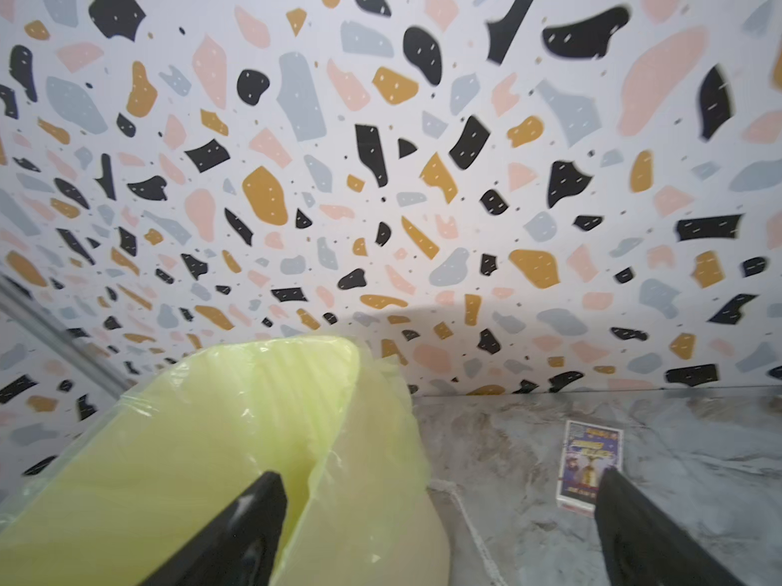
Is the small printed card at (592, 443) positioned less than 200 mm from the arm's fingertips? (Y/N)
N
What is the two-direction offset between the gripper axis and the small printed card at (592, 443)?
right by 174 mm / down by 220 mm
